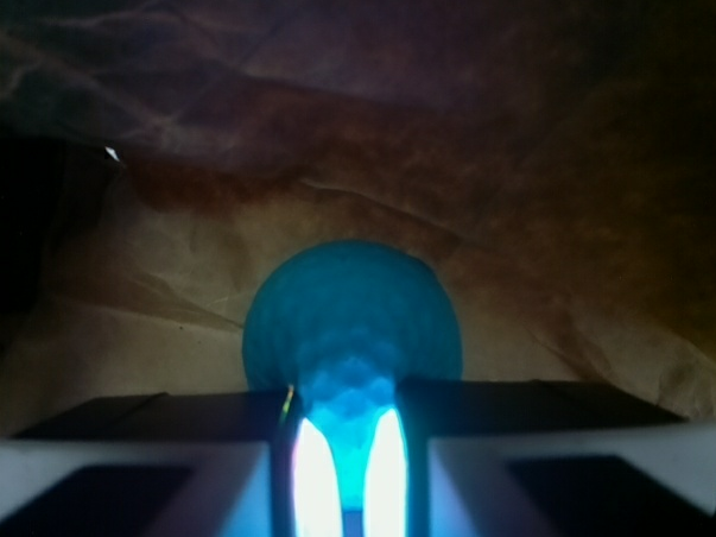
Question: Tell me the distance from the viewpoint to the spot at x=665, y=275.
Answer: ~75 millimetres

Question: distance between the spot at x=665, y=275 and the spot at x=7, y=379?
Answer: ~120 millimetres

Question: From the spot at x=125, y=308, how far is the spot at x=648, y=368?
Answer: ~109 millimetres

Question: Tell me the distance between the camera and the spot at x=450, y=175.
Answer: ~70 millimetres

